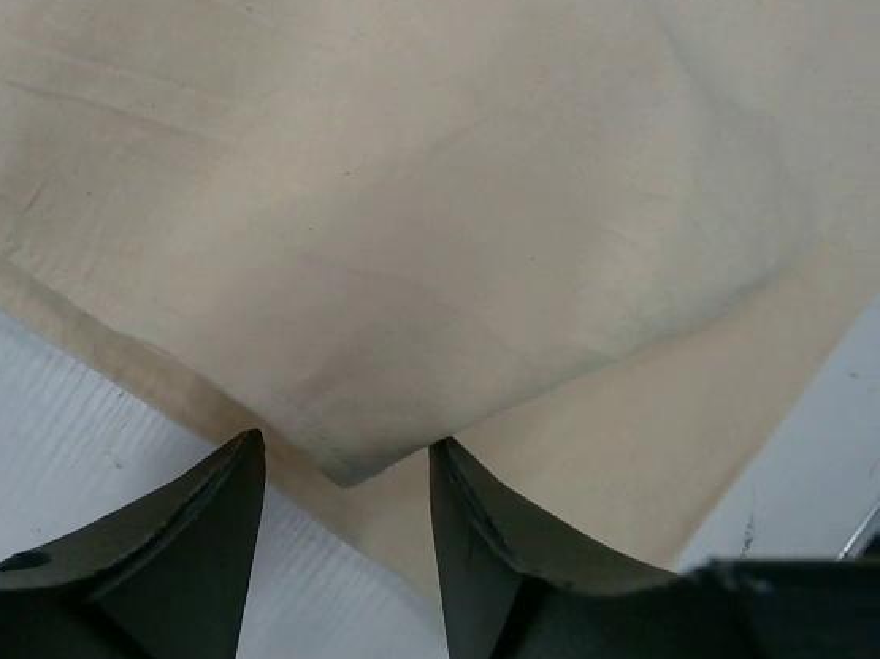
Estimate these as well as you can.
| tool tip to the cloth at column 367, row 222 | 7.9 centimetres |
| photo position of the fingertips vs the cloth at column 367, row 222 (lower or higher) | lower |
